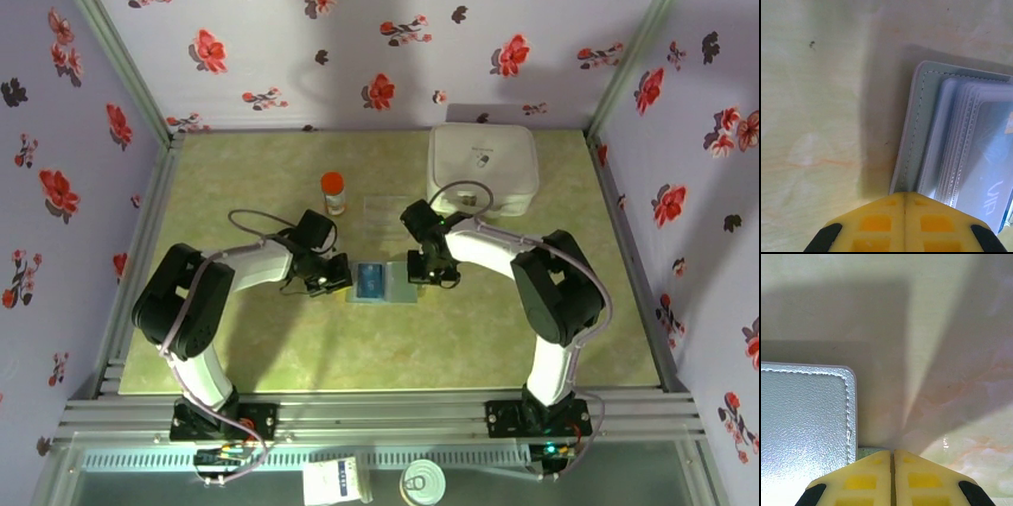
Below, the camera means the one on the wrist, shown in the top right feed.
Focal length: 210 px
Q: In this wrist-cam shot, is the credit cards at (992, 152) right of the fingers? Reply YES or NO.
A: YES
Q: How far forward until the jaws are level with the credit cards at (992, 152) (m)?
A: 0.012 meters
